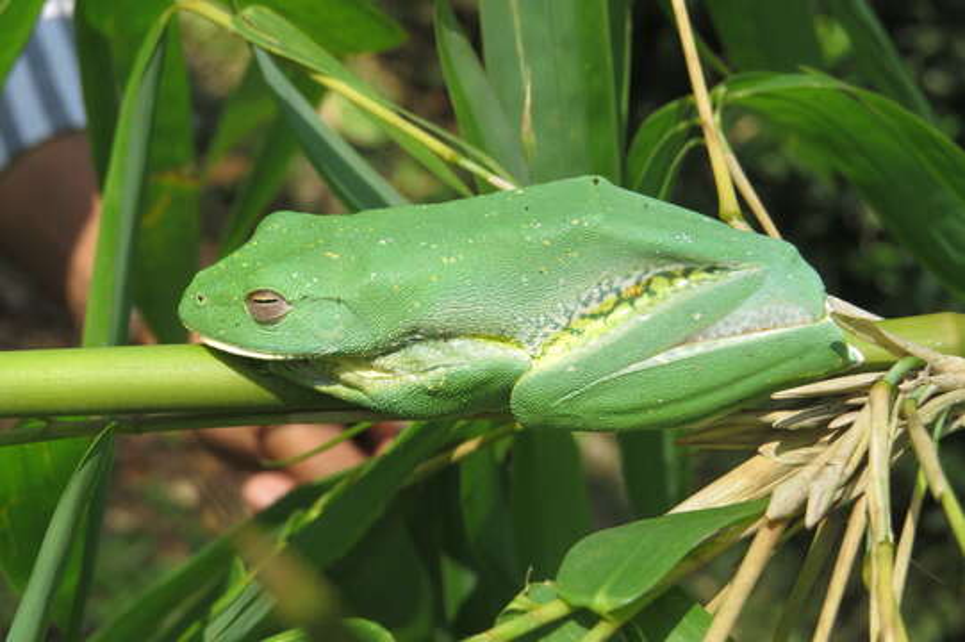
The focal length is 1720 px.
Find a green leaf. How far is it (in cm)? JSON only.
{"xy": [123, 197], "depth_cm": 23.1}
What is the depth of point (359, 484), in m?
0.240
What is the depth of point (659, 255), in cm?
22.1
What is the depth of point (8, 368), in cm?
19.5
